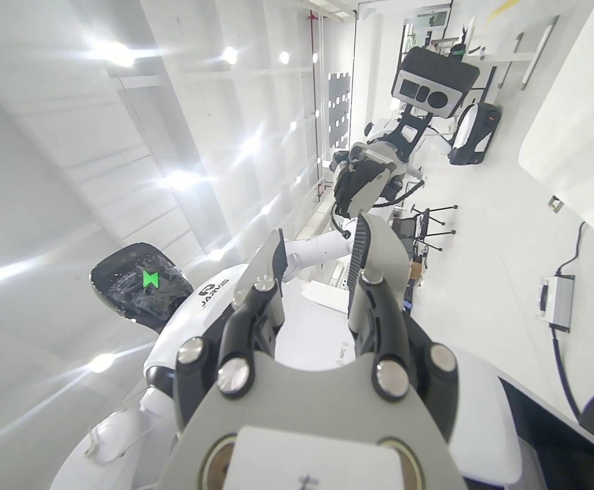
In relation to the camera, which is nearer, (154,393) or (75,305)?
(154,393)

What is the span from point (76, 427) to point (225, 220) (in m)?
4.07

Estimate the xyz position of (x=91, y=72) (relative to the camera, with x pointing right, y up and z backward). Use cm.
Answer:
(-241.3, 204.6, -250.9)

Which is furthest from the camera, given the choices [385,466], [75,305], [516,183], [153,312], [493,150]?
[75,305]

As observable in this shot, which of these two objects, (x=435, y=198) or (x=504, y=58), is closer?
(x=504, y=58)

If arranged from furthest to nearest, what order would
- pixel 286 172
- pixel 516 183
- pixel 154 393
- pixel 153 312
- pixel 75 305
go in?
pixel 286 172
pixel 75 305
pixel 516 183
pixel 153 312
pixel 154 393

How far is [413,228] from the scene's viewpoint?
149.09 inches

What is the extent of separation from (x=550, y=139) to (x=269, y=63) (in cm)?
657.5

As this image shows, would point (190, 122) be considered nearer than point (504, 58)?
No

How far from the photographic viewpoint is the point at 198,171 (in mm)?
4275

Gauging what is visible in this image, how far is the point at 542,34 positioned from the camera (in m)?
1.53

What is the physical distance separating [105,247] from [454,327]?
506.0 cm

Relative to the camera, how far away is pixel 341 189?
0.993 feet

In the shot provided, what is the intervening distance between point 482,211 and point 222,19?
18.505ft

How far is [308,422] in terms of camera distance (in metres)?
0.06

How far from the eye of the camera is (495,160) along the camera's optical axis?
2.10m

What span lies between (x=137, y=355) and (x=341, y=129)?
8697 mm

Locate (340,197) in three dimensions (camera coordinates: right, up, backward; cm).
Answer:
(6.8, 7.4, -30.7)

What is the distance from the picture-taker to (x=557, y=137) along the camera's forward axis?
15.18 inches

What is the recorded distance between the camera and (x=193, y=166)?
4217 millimetres

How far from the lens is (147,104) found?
354.3cm

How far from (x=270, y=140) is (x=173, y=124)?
264.9cm

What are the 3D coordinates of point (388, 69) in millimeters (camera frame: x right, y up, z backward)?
(2772, 5311, -5628)
